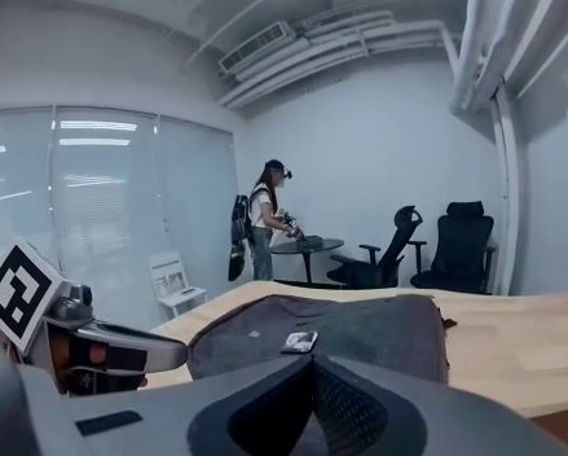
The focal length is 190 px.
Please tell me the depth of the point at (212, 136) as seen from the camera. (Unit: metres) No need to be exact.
2.5m

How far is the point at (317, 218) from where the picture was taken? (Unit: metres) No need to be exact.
2.3m

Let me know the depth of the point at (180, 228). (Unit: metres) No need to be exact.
2.1m

